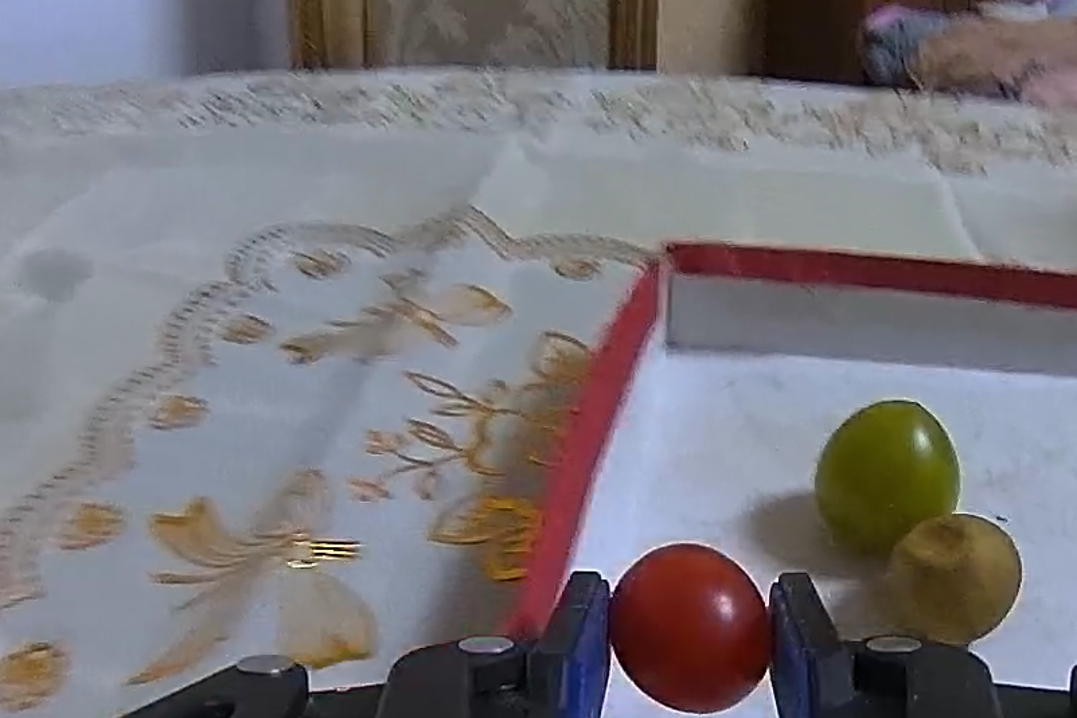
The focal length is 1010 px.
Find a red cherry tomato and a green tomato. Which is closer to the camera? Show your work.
Red cherry tomato: pixel (687, 616), depth: about 14.1 cm
Green tomato: pixel (889, 471), depth: about 22.0 cm
Compare the depths: 14.1 < 22.0
Closer: red cherry tomato
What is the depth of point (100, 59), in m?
0.747
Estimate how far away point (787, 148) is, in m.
0.491
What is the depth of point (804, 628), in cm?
12.2
